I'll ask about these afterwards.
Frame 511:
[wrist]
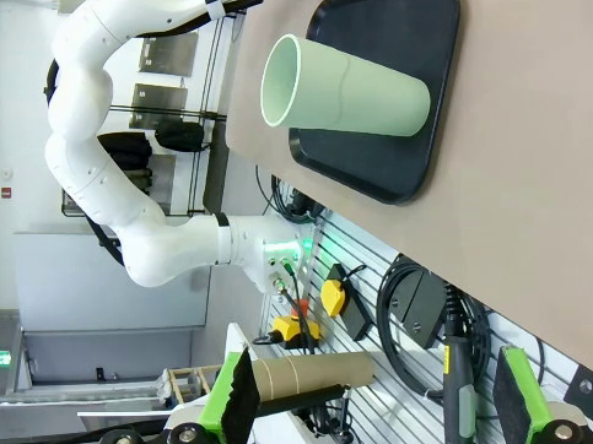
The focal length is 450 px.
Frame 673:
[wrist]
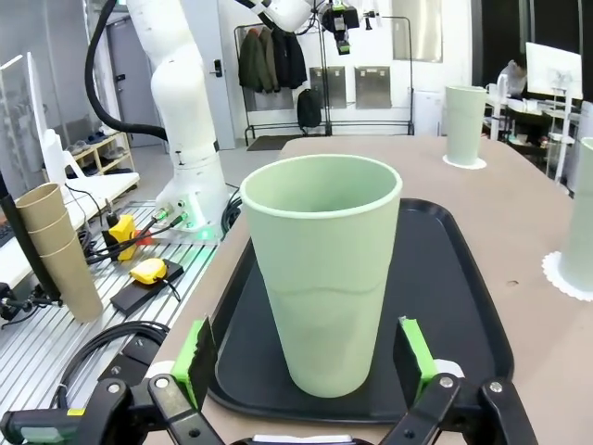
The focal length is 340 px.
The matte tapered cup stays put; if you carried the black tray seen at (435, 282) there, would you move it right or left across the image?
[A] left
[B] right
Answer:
A
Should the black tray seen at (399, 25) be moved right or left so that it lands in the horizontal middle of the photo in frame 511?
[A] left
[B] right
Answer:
A
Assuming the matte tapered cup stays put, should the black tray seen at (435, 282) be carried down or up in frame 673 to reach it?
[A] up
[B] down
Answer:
A
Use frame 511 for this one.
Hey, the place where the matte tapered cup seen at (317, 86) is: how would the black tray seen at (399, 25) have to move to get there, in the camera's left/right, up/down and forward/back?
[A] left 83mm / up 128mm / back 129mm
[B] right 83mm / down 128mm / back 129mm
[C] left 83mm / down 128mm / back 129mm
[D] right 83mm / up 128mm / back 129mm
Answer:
C
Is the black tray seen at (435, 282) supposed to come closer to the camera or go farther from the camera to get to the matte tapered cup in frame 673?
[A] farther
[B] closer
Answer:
B
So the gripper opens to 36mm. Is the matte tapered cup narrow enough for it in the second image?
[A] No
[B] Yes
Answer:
A
